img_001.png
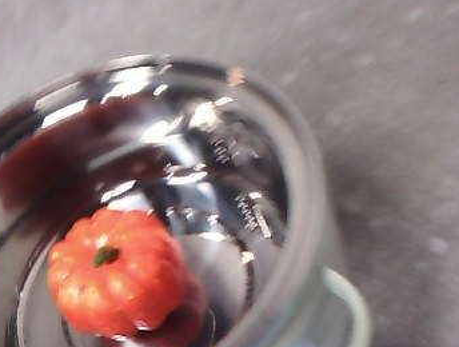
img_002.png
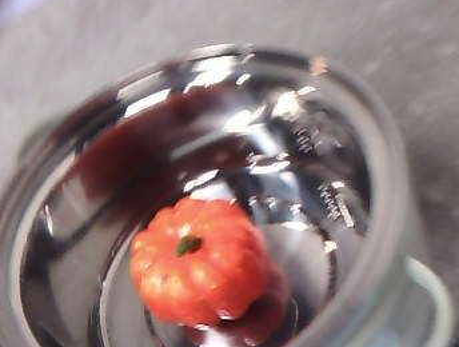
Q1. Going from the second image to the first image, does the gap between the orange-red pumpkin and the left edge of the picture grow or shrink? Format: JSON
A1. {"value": "shrink"}

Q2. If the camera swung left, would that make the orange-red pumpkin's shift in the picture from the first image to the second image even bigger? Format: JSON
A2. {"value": "yes"}

